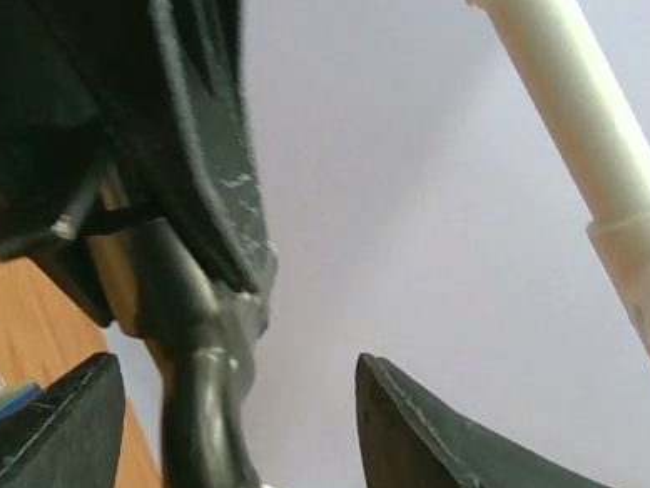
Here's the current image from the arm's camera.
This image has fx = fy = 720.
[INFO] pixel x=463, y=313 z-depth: 68.8cm
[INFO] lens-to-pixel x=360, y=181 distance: 73.2cm
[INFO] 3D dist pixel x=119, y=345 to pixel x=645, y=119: 55.1cm
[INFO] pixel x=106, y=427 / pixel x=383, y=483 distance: 5.0cm
